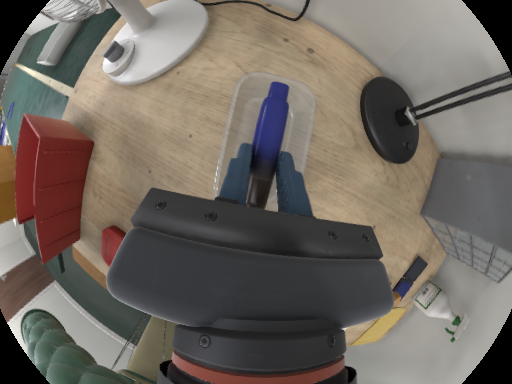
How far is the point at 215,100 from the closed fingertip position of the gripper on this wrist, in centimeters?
12.8

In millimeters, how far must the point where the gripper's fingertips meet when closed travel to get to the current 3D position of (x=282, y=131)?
28

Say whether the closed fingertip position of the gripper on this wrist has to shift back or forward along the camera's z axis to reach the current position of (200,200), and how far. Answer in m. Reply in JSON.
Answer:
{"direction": "back", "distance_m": 0.084}

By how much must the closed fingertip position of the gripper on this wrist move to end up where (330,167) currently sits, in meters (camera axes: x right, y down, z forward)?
(0.103, -0.005, 0.085)

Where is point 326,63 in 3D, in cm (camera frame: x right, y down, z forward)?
(11.5, -21.0, 20.4)

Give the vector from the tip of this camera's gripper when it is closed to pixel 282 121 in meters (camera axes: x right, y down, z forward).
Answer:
(0.015, -0.030, -0.012)

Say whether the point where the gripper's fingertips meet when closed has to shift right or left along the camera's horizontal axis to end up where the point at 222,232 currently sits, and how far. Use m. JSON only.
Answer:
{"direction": "left", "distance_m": 0.019}

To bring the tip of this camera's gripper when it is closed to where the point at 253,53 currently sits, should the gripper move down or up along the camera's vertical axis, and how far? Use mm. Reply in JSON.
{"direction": "up", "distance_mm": 177}

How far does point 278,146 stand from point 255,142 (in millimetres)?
20

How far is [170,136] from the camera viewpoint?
21.1cm

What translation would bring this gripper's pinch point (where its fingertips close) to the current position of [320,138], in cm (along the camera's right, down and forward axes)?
(8.6, -4.6, 7.7)

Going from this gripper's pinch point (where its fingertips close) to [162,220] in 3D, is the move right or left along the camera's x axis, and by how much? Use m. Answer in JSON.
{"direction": "left", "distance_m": 0.041}

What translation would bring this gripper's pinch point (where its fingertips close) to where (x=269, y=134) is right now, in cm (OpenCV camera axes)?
(0.4, -1.7, -1.2)

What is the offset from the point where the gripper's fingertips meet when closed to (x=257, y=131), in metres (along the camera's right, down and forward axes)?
(-0.006, -0.021, -0.009)

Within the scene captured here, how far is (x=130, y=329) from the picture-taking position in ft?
4.179

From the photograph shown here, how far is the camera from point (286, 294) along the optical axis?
1.71 inches

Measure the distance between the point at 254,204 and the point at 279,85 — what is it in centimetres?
11.2

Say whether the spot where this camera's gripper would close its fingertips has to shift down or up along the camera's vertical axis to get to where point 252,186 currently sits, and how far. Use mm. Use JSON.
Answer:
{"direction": "down", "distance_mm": 27}

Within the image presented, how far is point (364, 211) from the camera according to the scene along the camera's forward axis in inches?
9.92
